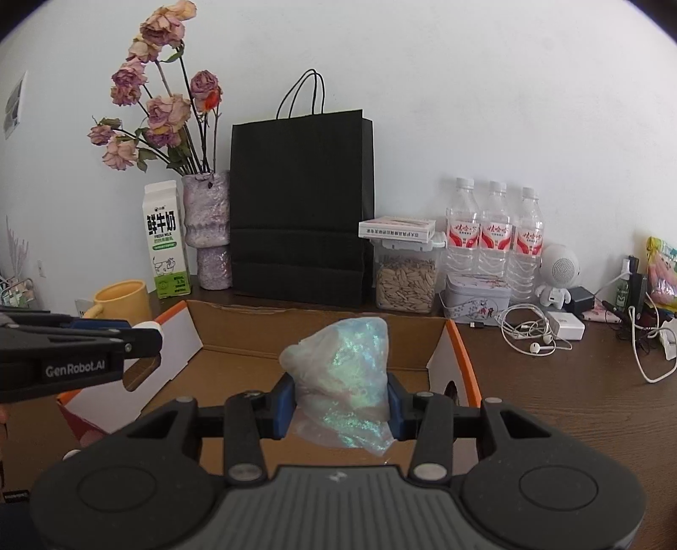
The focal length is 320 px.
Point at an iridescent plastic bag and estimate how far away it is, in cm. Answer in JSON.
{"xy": [337, 367], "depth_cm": 11.8}
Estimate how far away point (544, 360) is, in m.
0.36
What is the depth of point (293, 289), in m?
0.55
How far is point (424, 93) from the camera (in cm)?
46.5
